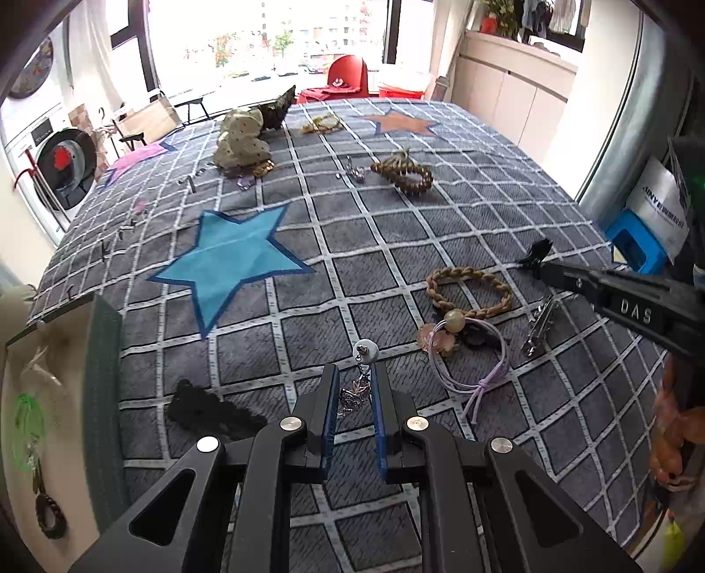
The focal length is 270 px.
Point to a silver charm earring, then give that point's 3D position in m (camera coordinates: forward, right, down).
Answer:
(352,394), at (0.139, -0.001, 0.050)

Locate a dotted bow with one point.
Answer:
(240, 146)

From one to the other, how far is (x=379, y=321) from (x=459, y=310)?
0.051m

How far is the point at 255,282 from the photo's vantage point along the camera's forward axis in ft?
0.583

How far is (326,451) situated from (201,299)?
147 mm

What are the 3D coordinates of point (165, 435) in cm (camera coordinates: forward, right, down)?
(11.7, -11.1, 7.9)

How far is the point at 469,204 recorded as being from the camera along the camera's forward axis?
23.8 cm

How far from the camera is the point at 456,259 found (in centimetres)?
19.6

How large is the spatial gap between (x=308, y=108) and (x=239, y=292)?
40.8 centimetres

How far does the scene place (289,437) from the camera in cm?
7.0

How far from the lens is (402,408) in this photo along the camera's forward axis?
0.089 meters

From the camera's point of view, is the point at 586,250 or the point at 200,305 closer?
the point at 200,305

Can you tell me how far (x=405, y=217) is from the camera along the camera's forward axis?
219 millimetres

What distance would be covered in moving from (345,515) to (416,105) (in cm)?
61.5

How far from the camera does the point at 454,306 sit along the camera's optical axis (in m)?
0.165

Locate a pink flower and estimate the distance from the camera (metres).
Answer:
(438,339), 0.153 metres

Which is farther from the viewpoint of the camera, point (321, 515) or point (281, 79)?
point (281, 79)

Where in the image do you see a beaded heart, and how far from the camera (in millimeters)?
(403, 174), 253 millimeters

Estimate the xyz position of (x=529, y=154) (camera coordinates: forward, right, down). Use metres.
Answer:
(1.159, 1.002, -0.846)

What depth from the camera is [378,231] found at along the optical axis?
0.209 metres

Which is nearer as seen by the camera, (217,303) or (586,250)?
(217,303)

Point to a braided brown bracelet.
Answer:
(469, 289)

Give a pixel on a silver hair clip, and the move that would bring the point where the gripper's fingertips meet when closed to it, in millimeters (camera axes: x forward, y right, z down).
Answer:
[539,324], offset (30, 131, -19)
